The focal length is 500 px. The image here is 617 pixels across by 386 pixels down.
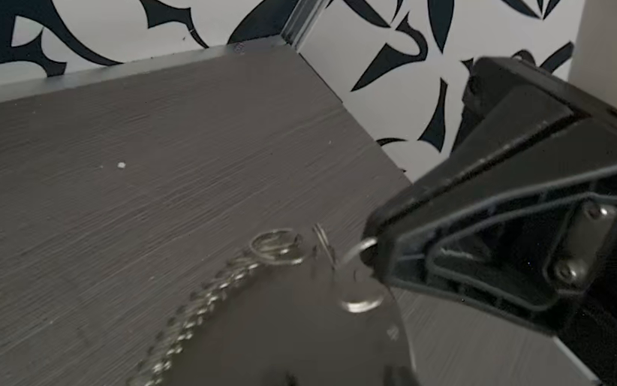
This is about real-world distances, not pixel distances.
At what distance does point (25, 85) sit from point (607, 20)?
567 millimetres

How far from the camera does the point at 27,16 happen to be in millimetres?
499

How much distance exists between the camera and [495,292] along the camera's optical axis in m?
0.153

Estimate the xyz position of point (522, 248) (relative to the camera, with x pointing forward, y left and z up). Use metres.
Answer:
(0.162, -0.069, -0.016)

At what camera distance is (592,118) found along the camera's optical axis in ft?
0.491

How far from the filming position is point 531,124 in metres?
0.150

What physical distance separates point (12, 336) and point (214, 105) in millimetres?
344

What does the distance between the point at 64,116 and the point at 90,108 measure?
31 millimetres

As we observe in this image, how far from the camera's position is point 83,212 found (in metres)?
0.488

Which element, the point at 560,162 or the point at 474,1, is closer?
the point at 560,162

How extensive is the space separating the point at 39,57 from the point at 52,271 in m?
0.238

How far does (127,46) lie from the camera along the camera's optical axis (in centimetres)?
63.3

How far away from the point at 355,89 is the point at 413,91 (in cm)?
11.1

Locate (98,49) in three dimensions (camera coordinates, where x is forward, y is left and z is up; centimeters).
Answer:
(60.2, 25.0, 16.5)

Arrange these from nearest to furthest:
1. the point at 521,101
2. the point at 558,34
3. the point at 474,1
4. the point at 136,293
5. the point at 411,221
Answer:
the point at 411,221, the point at 521,101, the point at 136,293, the point at 558,34, the point at 474,1

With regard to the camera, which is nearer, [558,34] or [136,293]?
[136,293]

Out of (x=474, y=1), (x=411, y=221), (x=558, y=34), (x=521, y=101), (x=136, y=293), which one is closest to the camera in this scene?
(x=411, y=221)

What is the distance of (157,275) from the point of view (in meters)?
0.489

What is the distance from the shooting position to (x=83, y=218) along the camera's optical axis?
48.4 cm

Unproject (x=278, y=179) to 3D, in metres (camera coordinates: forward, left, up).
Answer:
(0.644, 0.035, 0.020)

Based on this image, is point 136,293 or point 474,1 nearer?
point 136,293

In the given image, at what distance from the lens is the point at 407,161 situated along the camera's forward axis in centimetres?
86.5

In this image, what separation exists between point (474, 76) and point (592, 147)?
0.059 metres
